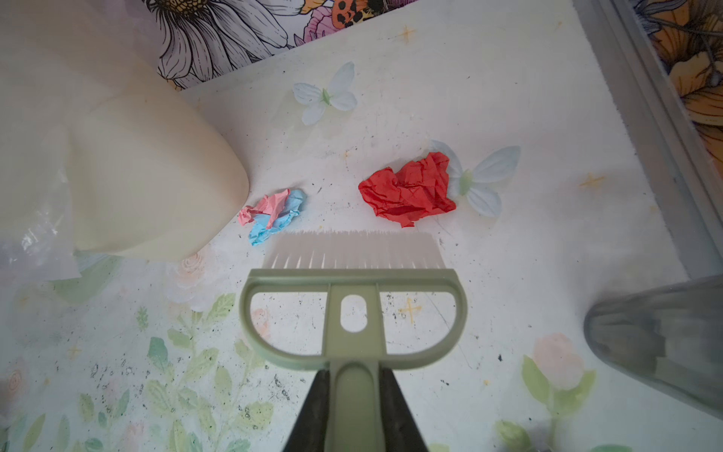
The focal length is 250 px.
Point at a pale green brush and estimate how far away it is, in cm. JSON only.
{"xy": [342, 264], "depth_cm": 11.2}
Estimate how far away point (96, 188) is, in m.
0.225
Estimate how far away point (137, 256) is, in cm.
31.8
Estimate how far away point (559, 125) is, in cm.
28.7
